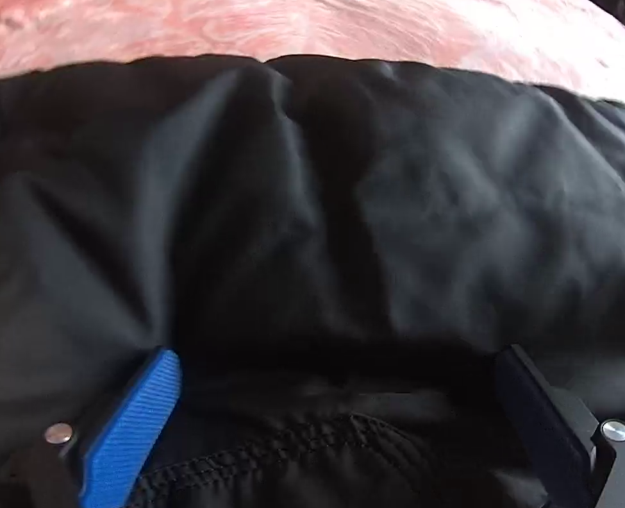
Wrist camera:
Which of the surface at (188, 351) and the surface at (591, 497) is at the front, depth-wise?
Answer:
surface at (591, 497)
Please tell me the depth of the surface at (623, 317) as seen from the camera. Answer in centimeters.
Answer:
10.0
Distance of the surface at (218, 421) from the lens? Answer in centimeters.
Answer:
9.7
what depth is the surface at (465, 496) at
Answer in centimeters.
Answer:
8.3
